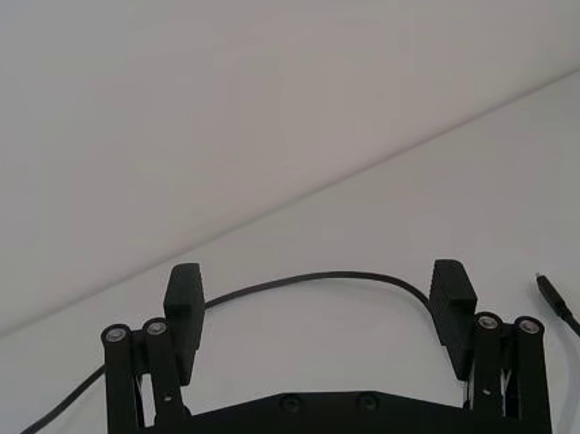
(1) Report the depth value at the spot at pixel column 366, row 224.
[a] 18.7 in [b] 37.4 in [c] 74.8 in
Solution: [a]
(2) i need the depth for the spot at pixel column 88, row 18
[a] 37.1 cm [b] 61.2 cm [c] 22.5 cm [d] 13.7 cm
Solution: [a]
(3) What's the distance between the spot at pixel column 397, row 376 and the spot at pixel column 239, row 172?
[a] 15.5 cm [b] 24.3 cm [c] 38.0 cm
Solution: [b]
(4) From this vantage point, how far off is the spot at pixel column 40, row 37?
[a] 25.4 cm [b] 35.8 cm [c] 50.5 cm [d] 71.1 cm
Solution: [b]
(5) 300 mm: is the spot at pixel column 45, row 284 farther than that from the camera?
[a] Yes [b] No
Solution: [a]
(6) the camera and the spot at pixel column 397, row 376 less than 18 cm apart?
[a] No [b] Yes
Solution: [a]
